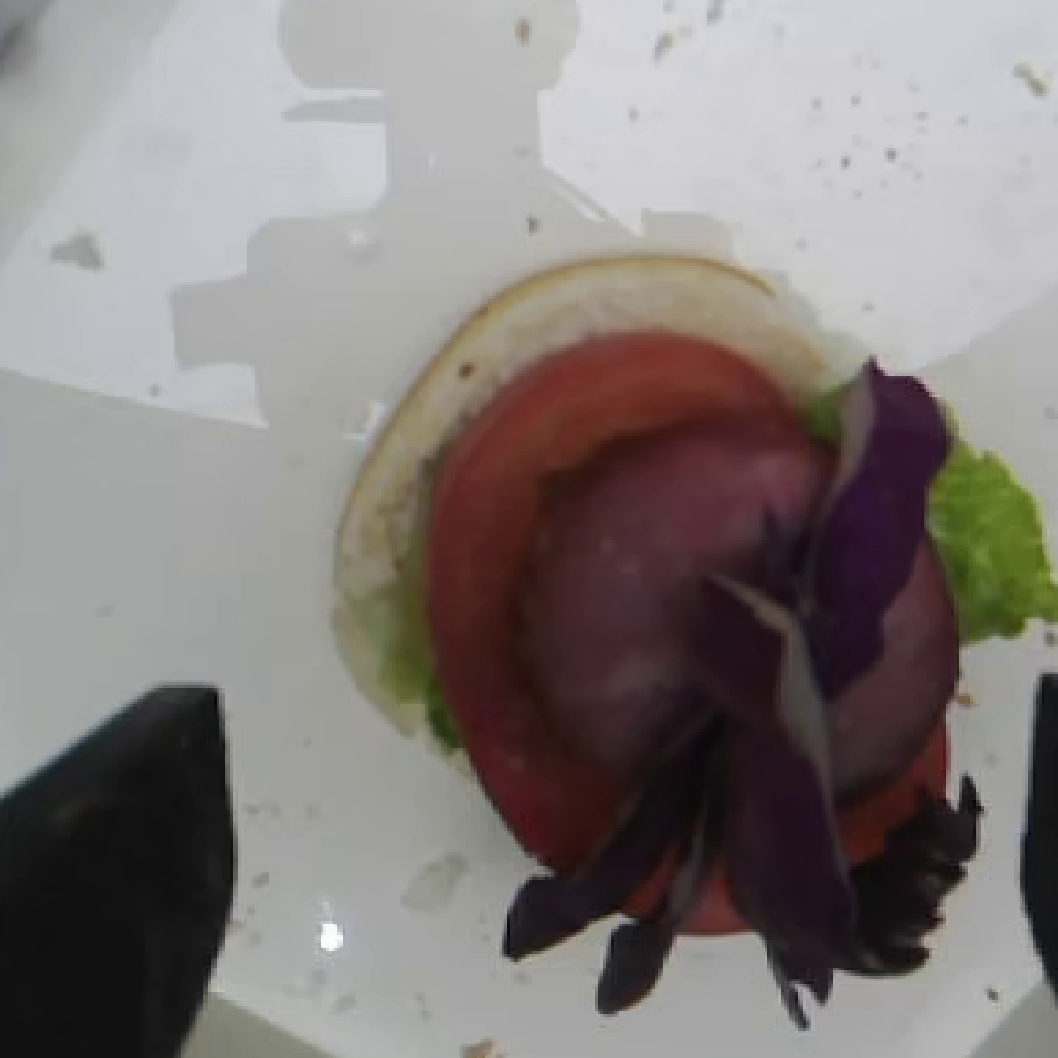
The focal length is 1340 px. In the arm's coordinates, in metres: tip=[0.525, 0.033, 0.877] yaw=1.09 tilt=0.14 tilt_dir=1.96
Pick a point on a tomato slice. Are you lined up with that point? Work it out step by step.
Tomato slice: pixel (629, 385)
Where the gripper would land: (592, 586)
Gap right in the picture ≈ 0.005 m
Gap up in the picture ≈ 0.022 m
Picture right, in the arm's axes = (cos(yaw), sin(yaw)) = (cos(1.09), sin(1.09)) = (0.462, 0.887)
Picture up, in the arm's axes = (-sin(yaw), cos(yaw)) = (-0.887, 0.462)
Move = gap right * picture right + gap up * picture up = 0.005 * (0.462, 0.887) + 0.022 * (-0.887, 0.462) = (-0.017, 0.015) m
New position = tip + move = (0.525, 0.033) + (-0.017, 0.015) = (0.508, 0.048) m
Distance to move = sqrt((-0.017)^2 + 0.015^2) = 0.023 m
Lined up (within 0.02 m)? 0.023 >= 0.02, so no
